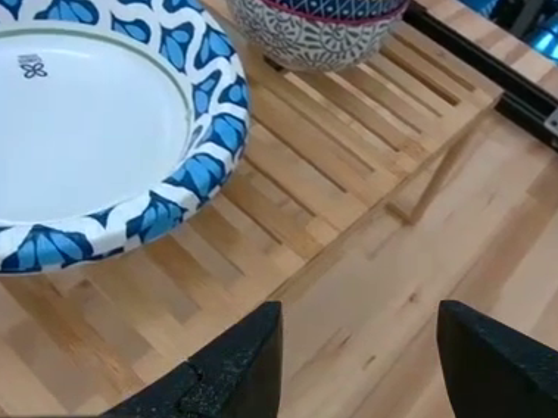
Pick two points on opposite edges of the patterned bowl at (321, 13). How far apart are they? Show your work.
Actual span ≈ 9.2 cm
Opposite edges: (237, 21), (395, 21)
Span in pixels = 395 - 237 = 158 px
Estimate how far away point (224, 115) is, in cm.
21.2
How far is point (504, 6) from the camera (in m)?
2.552
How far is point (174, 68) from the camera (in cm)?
25.1
